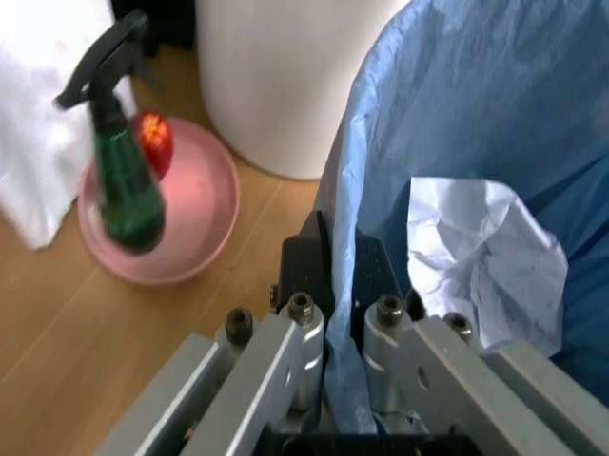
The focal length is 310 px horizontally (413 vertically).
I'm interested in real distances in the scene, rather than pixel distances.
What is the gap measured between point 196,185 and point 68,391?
0.24 metres

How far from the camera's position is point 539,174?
193 mm

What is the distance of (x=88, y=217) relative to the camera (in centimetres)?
38.9

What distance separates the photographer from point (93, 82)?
0.855 feet

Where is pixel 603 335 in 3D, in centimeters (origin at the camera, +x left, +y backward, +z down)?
(-17.9, -18.1, 4.7)

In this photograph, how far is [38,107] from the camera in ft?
1.05

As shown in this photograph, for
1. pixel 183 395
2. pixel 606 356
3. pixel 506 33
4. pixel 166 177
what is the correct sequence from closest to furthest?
1. pixel 183 395
2. pixel 506 33
3. pixel 606 356
4. pixel 166 177

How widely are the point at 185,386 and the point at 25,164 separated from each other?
0.38 meters

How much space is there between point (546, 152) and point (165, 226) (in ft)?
1.34

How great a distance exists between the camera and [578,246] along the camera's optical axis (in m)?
0.19

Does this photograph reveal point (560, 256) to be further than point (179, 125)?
No

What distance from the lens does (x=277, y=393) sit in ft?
0.24

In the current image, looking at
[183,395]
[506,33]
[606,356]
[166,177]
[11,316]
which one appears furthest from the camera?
[166,177]

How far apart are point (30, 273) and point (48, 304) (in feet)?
0.13

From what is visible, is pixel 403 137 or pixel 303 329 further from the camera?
pixel 403 137

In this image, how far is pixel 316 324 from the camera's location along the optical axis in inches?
3.54

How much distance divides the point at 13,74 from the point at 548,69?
42.7 cm

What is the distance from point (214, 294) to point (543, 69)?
380 millimetres

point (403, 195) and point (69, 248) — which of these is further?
point (69, 248)

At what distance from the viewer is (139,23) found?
0.874 feet

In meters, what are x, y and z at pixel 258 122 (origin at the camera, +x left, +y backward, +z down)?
(0.067, -0.455, -0.121)

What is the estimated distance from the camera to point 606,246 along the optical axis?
7.10 inches

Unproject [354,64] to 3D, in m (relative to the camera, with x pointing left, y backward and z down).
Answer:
(-0.064, -0.379, -0.154)
